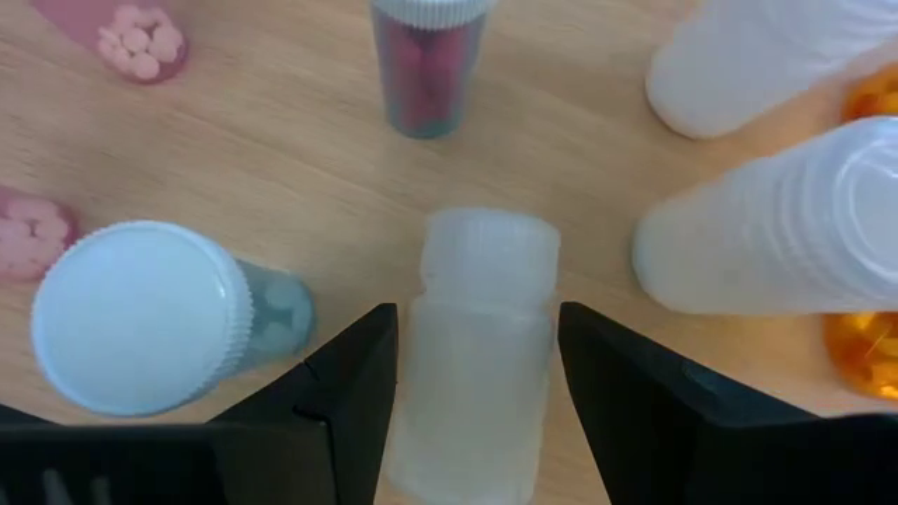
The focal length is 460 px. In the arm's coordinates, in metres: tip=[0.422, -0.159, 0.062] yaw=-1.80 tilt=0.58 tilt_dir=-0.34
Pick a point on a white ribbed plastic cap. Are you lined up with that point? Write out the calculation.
White ribbed plastic cap: pixel (133, 316)
Where the gripper would land: (488, 328)
Offset right in the image ≈ -0.056 m
Offset up in the image ≈ -0.002 m
Image right, in the arm's axes = (cos(yaw), sin(yaw)) = (cos(-1.80), sin(-1.80)) = (-0.227, -0.974)
Image up, in the arm's axes = (-sin(yaw), cos(yaw)) = (0.974, -0.227)
Move = offset right × image right + offset up × image up = -0.056 × (-0.227, -0.974) + (-0.002) × (0.974, -0.227) = (0.011, 0.055) m
Goal = tip + move = (0.422, -0.159) + (0.011, 0.055) = (0.433, -0.104) m
Distance to move = √(0.011² + 0.055²) = 0.056 m
Lined up (within 0.02 m)? 0.056 ≥ 0.02, so no
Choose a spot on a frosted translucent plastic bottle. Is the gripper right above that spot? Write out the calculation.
Frosted translucent plastic bottle: pixel (470, 352)
Where the gripper would land: (488, 328)
Offset right in the image ≈ -0.005 m
Offset up in the image ≈ -0.006 m
Image right, in the arm's axes = (cos(yaw), sin(yaw)) = (cos(-1.80), sin(-1.80)) = (-0.227, -0.974)
Image up, in the arm's axes = (-sin(yaw), cos(yaw)) = (0.974, -0.227)
Move = offset right × image right + offset up × image up = -0.005 × (-0.227, -0.974) + (-0.006) × (0.974, -0.227) = (-0.005, 0.006) m
Goal = tip + move = (0.422, -0.159) + (-0.005, 0.006) = (0.417, -0.153) m
Distance to move = √((-0.005)² + 0.006²) = 0.008 m
Lined up (within 0.02 m)? 0.008 < 0.02, so yes
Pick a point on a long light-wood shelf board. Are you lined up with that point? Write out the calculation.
Long light-wood shelf board: pixel (282, 156)
Where the gripper would land: (488, 328)
Offset right in the image ≈ -0.055 m
Offset up in the image ≈ 0.048 m
Image right, in the arm's axes = (cos(yaw), sin(yaw)) = (cos(-1.80), sin(-1.80)) = (-0.227, -0.974)
Image up, in the arm's axes = (-sin(yaw), cos(yaw)) = (0.974, -0.227)
Move = offset right × image right + offset up × image up = -0.055 × (-0.227, -0.974) + 0.048 × (0.974, -0.227) = (0.059, 0.043) m
Goal = tip + move = (0.422, -0.159) + (0.059, 0.043) = (0.481, -0.116) m
Distance to move = √(0.059² + 0.043²) = 0.073 m
Lined up (within 0.02 m)? 0.073 ≥ 0.02, so no
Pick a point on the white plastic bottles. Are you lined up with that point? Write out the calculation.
White plastic bottles: pixel (772, 244)
Where the gripper would land: (488, 328)
Offset right in the image ≈ 0.043 m
Offset up in the image ≈ 0.012 m
Image right, in the arm's axes = (cos(yaw), sin(yaw)) = (cos(-1.80), sin(-1.80)) = (-0.227, -0.974)
Image up, in the arm's axes = (-sin(yaw), cos(yaw)) = (0.974, -0.227)
Move = offset right × image right + offset up × image up = 0.043 × (-0.227, -0.974) + 0.012 × (0.974, -0.227) = (0.002, -0.045) m
Goal = tip + move = (0.422, -0.159) + (0.002, -0.045) = (0.424, -0.204) m
Distance to move = √(0.002² + (-0.045)²) = 0.045 m
Lined up (within 0.02 m)? 0.045 ≥ 0.02, so no
